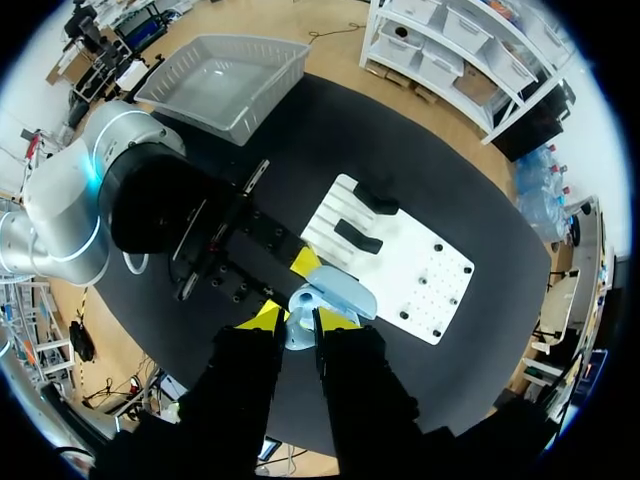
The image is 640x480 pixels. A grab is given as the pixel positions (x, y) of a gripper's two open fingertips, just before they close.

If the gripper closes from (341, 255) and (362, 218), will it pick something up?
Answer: Yes

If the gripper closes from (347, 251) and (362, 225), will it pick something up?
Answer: Yes

